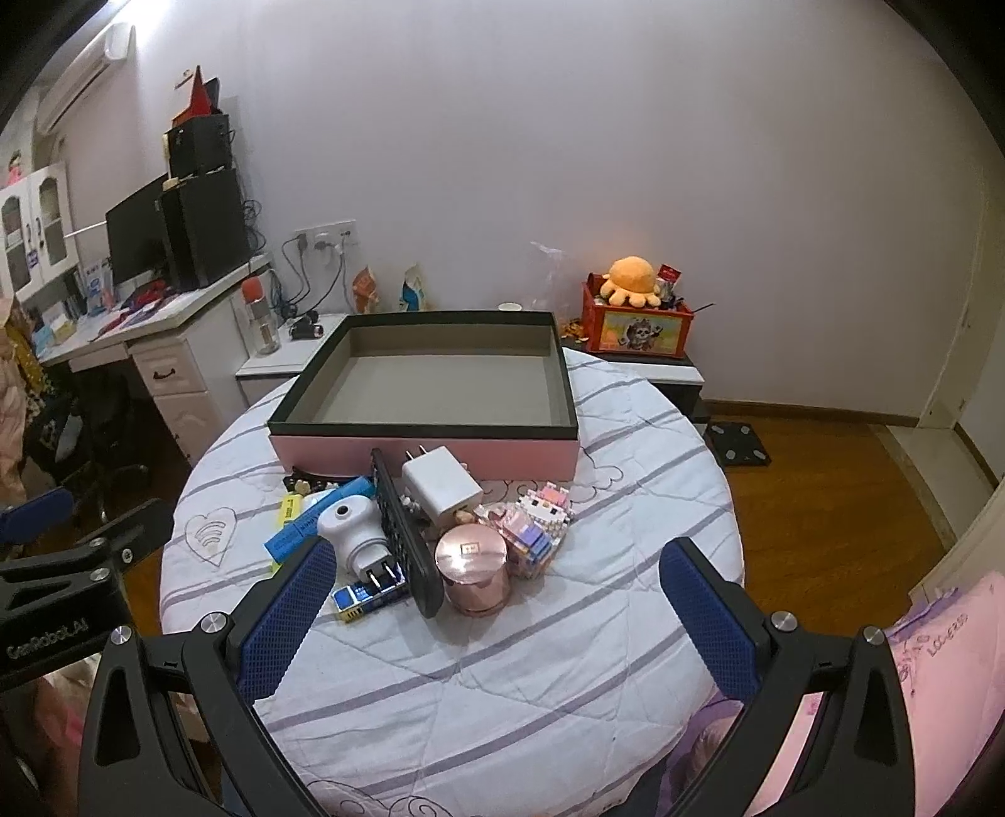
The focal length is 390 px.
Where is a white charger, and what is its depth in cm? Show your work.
Position in the image: (440, 484)
Edge pixels: (417, 504), (463, 466)
Size in pixels = sqrt((463 - 417)^2 + (504 - 466)^2) = 60 px
Physical size: about 4.4 cm
Depth = focal length * physical size / size in pixels = 390 * 4.4 / 60 = 28.6 cm
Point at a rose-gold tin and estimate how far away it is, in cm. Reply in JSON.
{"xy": [472, 569], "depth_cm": 22.4}
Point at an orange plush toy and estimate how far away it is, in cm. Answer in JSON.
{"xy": [632, 279], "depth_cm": 103.4}
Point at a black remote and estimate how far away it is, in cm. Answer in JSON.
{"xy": [404, 533], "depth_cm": 23.7}
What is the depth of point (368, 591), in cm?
24.5
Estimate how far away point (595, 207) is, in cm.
106.0
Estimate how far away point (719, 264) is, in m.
1.130
